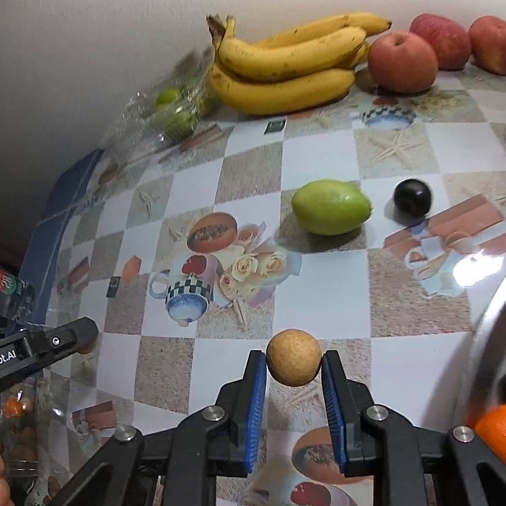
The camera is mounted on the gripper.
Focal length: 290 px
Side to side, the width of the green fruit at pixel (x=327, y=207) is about 5.1 cm.
